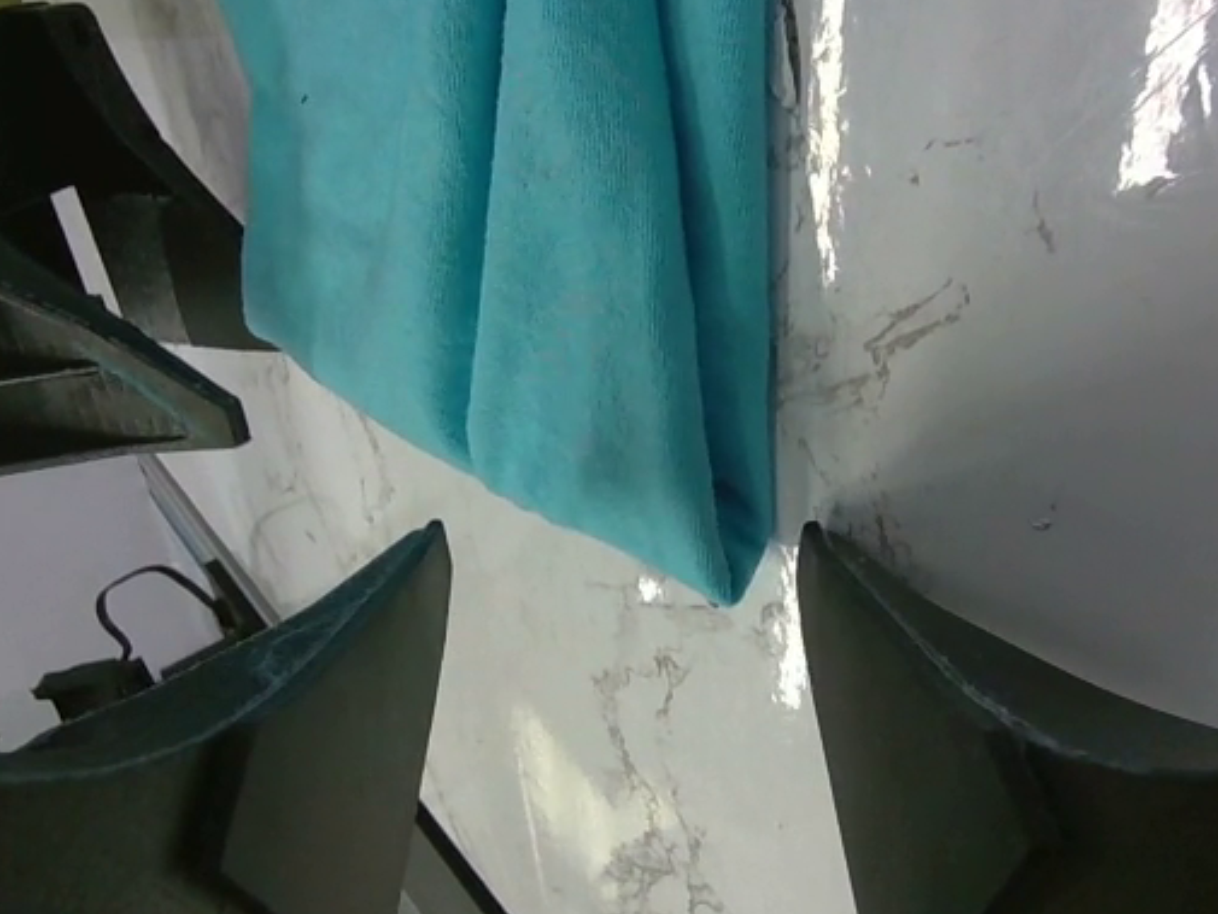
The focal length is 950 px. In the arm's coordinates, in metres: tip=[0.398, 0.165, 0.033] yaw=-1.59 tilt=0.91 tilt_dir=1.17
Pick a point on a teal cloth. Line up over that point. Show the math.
Teal cloth: at (502, 39)
Where the gripper would land: (657, 534)
Gap right in the picture ≈ -0.030 m
Gap up in the picture ≈ 0.072 m
Picture right, in the arm's axes = (cos(yaw), sin(yaw)) = (cos(-1.59), sin(-1.59)) = (-0.019, -1.000)
Picture up, in the arm's axes = (-sin(yaw), cos(yaw)) = (1.000, -0.019)
Move = gap right * picture right + gap up * picture up = -0.030 * (-0.019, -1.000) + 0.072 * (1.000, -0.019) = (0.073, 0.029) m
Goal = tip + move = (0.398, 0.165) + (0.073, 0.029) = (0.471, 0.194) m
Length of the move = sqrt(0.073^2 + 0.029^2) = 0.079 m
Lined up before moving (within 0.02 m)? 0.079 >= 0.02, so no
